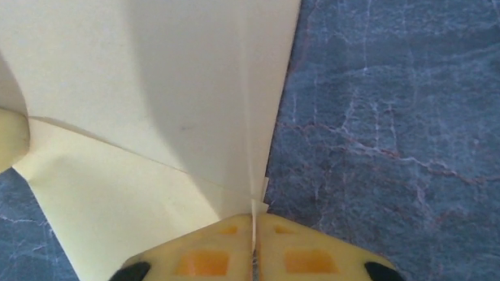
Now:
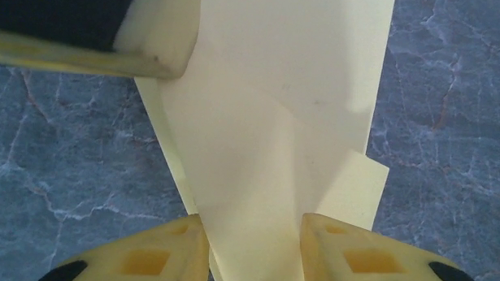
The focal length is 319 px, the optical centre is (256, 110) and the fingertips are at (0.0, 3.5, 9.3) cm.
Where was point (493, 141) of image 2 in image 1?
[388, 70]
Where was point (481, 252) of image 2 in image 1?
[353, 231]
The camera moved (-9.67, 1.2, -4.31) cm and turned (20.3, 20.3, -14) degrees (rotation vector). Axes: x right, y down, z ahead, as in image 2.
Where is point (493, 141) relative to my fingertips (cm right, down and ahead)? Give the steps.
In image 1: (388, 70)
Lens distortion: small
Without the rotation = (388, 70) rotated by (-20.3, -20.3, 14) degrees = (262, 202)
Shift in x = 262 - 493 = -231 px
Pixels from centre = 262 - 256 = 6 px
Depth = (focal length * move right - pixels from centre * move ahead) / shift = (319 * (-9.67) - 6 * (-4.31)) / (-231) = (-3084.73 - (-25.86)) / (-231) = -3058.87 / (-231) = 13.2 cm
Right of the camera = (x - centre x) * depth / focal length = (493 - 256) * 13.2 / 319 = 9.8 cm
Down from the camera = (y - centre y) * depth / focal length = (141 - 110) * 13.2 / 319 = 1.3 cm
Offset = (right, down, depth) - fingertips = (9.8, 1.3, 13.2) - (0.0, 3.5, 9.3) = (9.8, -2.2, 3.9) cm
Would closing now pinch that exact spot? no
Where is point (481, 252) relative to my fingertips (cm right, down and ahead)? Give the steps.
In image 1: (353, 231)
Lens distortion: small
Without the rotation = (353, 231) rotated by (-20.3, -20.3, 14) degrees = (191, 392)
Shift in x = 191 - 481 = -290 px
Pixels from centre = 191 - 256 = -65 px
Depth = (focal length * move right - pixels from centre * move ahead) / shift = (319 * (-9.67) - (-65) * (-4.31)) / (-290) = (-3084.73 - 280.15) / (-290) = -3364.88 / (-290) = 11.6 cm
Right of the camera = (x - centre x) * depth / focal length = (481 - 256) * 11.6 / 319 = 8.2 cm
Down from the camera = (y - centre y) * depth / focal length = (252 - 110) * 11.6 / 319 = 5.2 cm
Offset = (right, down, depth) - fingertips = (8.2, 5.2, 11.6) - (0.0, 3.5, 9.3) = (8.2, 1.7, 2.3) cm
Would closing now pinch that exact spot? no
